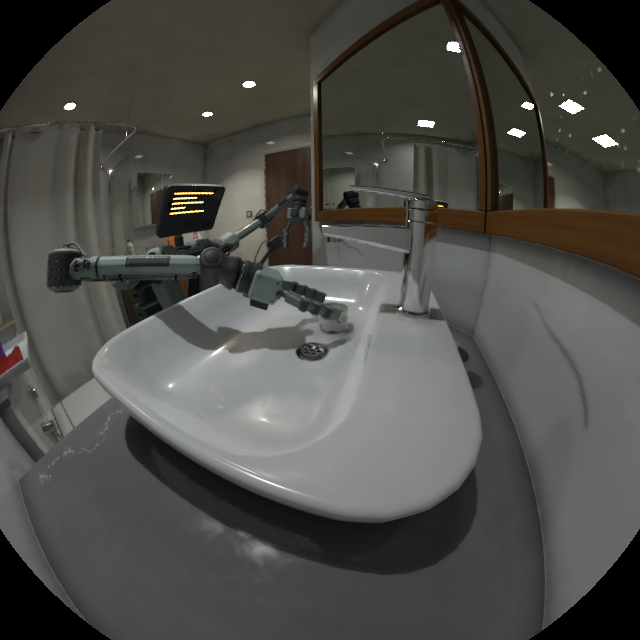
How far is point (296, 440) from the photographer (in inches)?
9.06

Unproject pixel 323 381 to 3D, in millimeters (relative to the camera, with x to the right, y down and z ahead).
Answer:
(5, 93, 338)

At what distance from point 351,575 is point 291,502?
131mm

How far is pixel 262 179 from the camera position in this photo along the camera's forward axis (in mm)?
2345

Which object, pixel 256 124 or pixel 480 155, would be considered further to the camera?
pixel 256 124

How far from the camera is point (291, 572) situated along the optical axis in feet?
0.371

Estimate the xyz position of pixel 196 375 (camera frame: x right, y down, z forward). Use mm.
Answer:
(-205, 92, 337)

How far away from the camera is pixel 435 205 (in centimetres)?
25.2

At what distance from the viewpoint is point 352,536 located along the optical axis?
0.149 metres

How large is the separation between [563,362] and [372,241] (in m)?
0.302

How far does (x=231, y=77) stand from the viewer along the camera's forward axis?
3.266 feet

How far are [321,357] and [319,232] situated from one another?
89.7cm

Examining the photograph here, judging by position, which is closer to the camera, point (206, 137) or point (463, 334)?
point (463, 334)

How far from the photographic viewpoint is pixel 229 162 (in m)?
2.357

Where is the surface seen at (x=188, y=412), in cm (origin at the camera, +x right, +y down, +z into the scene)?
(-17.2, 12.1, 25.1)

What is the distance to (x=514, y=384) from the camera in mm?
271

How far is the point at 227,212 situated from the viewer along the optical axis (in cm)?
265.9

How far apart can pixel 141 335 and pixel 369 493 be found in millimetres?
390

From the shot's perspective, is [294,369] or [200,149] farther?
[200,149]

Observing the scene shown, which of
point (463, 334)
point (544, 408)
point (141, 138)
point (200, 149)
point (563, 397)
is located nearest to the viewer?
point (563, 397)

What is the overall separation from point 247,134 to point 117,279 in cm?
296.3

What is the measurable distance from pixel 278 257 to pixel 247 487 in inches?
109.49

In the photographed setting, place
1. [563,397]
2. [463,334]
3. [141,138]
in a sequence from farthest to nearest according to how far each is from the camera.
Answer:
[141,138] > [463,334] > [563,397]
